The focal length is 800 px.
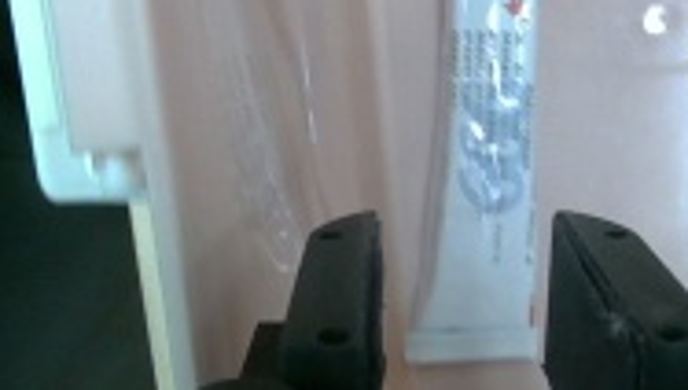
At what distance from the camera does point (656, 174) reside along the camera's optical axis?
196 mm

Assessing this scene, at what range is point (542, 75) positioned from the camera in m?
0.20

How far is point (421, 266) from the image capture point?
20.7 centimetres

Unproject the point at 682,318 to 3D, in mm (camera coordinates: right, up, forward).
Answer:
(33, -12, 76)

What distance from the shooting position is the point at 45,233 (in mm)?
300

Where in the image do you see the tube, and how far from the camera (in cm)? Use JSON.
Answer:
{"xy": [483, 101], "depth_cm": 18.6}

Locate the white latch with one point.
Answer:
(31, 16)

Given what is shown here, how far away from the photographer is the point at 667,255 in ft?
0.65

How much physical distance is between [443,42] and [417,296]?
65 mm

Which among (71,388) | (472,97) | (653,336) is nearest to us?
(653,336)

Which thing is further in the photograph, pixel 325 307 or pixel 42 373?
pixel 42 373

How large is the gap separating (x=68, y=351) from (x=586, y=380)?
251 mm

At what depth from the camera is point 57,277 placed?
0.983ft

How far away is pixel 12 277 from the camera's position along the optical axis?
303 mm

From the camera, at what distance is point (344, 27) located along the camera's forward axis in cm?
20.5

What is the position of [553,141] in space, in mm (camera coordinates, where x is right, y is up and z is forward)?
(53, 13, 200)

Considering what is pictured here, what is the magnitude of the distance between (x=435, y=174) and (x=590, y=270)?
0.11 metres

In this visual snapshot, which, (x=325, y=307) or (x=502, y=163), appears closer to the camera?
(x=325, y=307)
